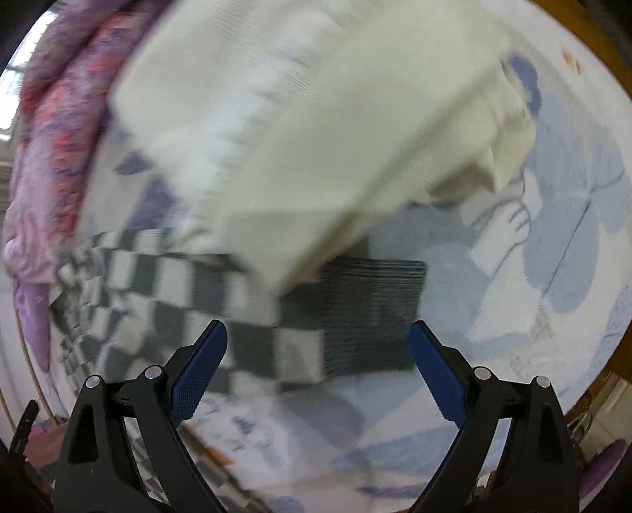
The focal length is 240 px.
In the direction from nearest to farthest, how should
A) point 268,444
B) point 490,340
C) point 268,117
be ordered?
point 268,117
point 490,340
point 268,444

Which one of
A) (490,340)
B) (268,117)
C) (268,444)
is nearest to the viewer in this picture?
(268,117)

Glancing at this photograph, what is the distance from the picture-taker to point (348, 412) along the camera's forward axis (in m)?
0.185

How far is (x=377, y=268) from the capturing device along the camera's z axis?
0.547 feet

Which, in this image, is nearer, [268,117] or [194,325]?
[268,117]

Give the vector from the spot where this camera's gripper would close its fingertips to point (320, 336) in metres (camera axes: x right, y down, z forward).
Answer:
(0.004, 0.024, 0.051)

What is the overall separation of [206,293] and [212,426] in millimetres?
183

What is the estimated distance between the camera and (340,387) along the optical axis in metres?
0.184

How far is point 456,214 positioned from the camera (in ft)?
0.519

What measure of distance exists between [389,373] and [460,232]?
0.398 ft

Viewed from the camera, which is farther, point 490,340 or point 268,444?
point 268,444

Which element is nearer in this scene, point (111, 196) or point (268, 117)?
point (268, 117)

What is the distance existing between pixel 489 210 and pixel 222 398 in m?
0.308

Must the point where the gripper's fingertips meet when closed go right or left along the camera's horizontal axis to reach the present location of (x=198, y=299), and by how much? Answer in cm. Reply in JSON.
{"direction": "left", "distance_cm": 10.4}

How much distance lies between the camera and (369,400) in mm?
179

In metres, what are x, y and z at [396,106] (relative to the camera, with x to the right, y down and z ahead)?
(0.038, -0.070, 0.094)

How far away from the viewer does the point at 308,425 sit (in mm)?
196

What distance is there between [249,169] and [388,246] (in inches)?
4.10

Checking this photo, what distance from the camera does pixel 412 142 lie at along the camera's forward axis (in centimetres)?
10.3

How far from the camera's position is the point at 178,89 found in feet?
0.435

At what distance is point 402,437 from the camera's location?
0.172m

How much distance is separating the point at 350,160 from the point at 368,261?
0.079m

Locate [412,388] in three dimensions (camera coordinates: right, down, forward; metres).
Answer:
(0.081, 0.108, 0.170)

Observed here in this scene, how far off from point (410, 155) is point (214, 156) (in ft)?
0.353

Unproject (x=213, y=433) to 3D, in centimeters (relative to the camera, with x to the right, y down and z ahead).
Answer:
(-12.6, 22.2, 23.0)

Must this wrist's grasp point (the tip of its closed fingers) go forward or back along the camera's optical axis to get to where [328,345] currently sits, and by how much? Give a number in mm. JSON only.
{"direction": "forward", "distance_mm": 50}

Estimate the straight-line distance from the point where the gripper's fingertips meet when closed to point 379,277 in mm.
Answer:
63
